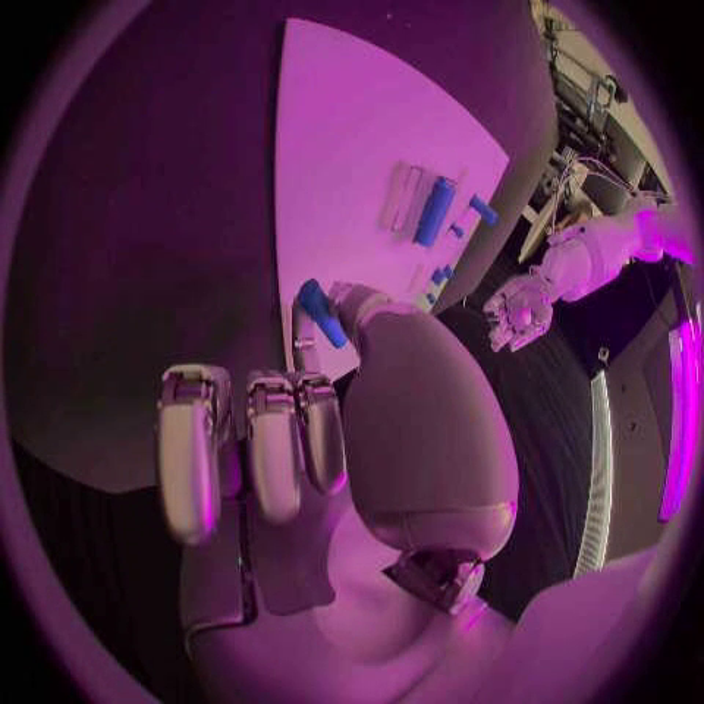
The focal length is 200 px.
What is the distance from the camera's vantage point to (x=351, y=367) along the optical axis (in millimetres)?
397

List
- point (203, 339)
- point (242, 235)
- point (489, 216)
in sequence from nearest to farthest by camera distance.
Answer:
point (242, 235) < point (203, 339) < point (489, 216)

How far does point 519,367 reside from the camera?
1.021 metres

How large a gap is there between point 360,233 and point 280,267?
8.1cm

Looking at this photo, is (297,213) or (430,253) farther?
(430,253)

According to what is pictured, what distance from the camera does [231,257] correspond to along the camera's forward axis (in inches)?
4.94

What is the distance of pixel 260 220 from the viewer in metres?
0.121

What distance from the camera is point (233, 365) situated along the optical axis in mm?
205

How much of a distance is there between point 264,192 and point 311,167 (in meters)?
0.035

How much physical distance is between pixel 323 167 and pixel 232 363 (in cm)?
18.3

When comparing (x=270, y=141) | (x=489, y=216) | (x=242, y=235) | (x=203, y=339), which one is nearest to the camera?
(x=270, y=141)

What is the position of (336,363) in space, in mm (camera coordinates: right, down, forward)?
(-18, 17, 336)

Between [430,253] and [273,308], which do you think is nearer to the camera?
[273,308]

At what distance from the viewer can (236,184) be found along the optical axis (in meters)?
0.095

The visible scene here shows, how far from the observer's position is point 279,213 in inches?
4.79

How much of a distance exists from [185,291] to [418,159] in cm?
22.6

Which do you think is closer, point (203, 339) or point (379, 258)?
point (203, 339)

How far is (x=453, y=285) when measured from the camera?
47.8cm

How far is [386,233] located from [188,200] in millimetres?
184

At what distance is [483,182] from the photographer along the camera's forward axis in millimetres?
223

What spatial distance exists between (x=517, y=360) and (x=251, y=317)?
4.946ft

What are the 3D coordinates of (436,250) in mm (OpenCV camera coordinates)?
(141, -128, 276)

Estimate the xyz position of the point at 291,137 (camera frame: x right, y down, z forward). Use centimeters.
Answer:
(-3.5, -10.6, 9.1)
